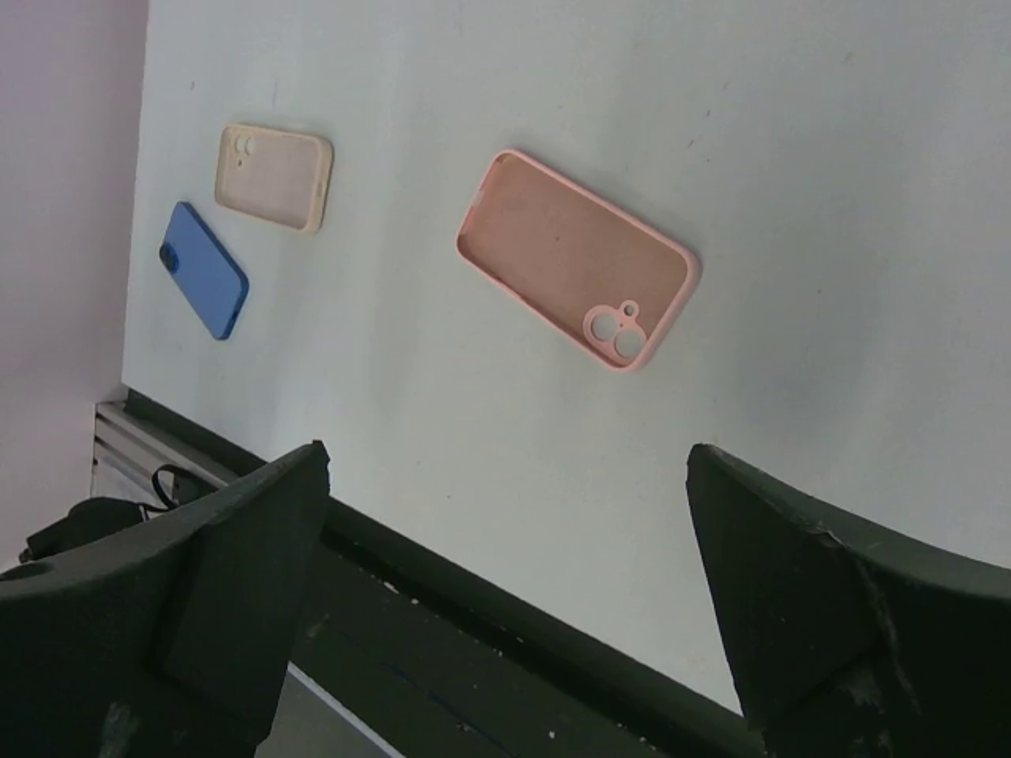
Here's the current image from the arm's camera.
Any idea how wide the pink case at (588,267) is? Reply in plain English.
Answer:
I'd put it at 7.4 cm.
which one closer to camera, the beige phone case at (272,172) or the pink case at (588,267)? Reply in plain English.
Answer:
the pink case
